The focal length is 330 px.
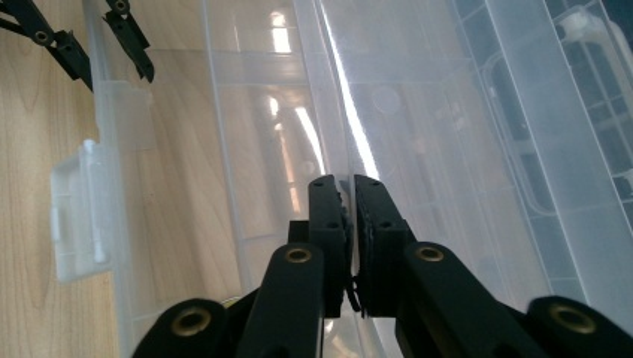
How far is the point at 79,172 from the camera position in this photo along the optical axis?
0.19 metres

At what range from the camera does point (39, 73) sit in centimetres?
25.1

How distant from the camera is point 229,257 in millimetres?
263

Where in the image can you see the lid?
(478, 112)

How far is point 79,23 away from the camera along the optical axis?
27.2cm

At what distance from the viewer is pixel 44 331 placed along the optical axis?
0.21 meters

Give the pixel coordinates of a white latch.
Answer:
(78, 209)

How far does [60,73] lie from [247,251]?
0.674ft

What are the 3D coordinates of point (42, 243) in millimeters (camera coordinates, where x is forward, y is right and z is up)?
(222, -189, -45)

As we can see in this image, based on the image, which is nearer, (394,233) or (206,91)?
(394,233)

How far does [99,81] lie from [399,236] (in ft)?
0.57

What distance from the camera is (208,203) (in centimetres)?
26.9

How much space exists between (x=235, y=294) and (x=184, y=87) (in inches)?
7.26

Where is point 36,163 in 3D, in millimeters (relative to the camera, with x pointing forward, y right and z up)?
(234, -203, 11)

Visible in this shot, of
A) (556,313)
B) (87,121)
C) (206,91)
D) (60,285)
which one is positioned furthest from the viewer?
(206,91)

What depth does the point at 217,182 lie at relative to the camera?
276mm

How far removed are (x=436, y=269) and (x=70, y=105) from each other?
29.6cm

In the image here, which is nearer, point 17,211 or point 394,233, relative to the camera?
point 394,233

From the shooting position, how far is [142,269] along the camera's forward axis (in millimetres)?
240
